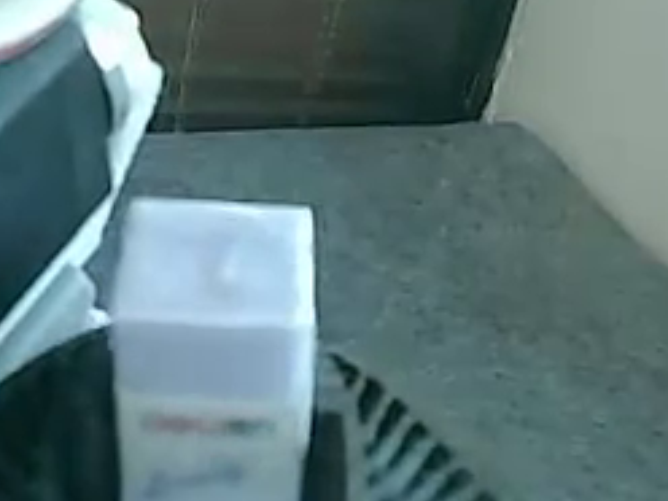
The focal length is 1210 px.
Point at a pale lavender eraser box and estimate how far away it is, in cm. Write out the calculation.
Position in the image: (208, 348)
Opposite edges: (119, 460), (305, 460)
Span in pixels = 305 - 119 = 186 px
Actual span: about 1.7 cm
Distance = focal length * actual span / span in pixels = 1210 * 1.7 / 186 = 11.1 cm
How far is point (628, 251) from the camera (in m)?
0.645
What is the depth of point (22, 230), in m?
0.119
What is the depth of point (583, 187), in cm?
70.0
